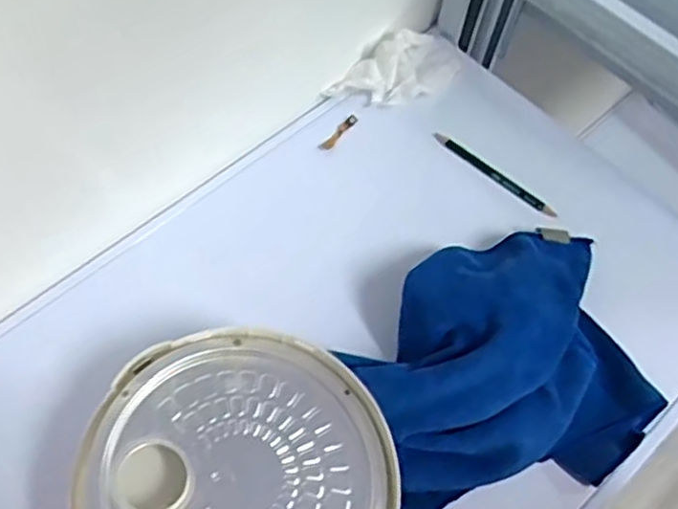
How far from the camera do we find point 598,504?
0.52m

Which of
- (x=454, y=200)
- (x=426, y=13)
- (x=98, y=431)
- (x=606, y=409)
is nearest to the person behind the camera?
(x=98, y=431)

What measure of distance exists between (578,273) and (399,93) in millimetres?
237

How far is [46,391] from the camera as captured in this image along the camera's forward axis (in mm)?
527

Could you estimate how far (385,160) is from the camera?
653 mm

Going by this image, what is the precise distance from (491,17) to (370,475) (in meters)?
0.52

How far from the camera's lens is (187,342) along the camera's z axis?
48.8 centimetres

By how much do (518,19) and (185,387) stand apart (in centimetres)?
59.4

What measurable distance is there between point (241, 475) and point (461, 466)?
0.15 meters

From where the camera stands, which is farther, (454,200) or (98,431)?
(454,200)

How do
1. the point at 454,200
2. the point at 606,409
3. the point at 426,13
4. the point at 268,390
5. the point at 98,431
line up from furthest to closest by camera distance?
the point at 426,13, the point at 454,200, the point at 606,409, the point at 268,390, the point at 98,431

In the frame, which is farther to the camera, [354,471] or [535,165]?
[535,165]

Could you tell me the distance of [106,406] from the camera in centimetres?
45.3

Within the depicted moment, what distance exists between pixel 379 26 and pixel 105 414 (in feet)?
1.60

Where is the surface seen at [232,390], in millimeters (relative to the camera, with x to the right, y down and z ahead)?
(-73, 94, 481)

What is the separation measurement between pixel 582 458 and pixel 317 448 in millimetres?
195

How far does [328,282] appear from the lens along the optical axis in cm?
59.1

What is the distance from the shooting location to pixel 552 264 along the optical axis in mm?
580

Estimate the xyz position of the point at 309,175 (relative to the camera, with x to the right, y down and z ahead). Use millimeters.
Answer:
(-27, -70, 626)

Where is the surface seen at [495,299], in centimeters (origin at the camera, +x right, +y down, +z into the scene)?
(11.1, 3.2, 50.8)

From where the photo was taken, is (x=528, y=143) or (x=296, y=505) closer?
(x=296, y=505)

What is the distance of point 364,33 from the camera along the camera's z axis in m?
0.75

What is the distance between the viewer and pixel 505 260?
55.9 centimetres
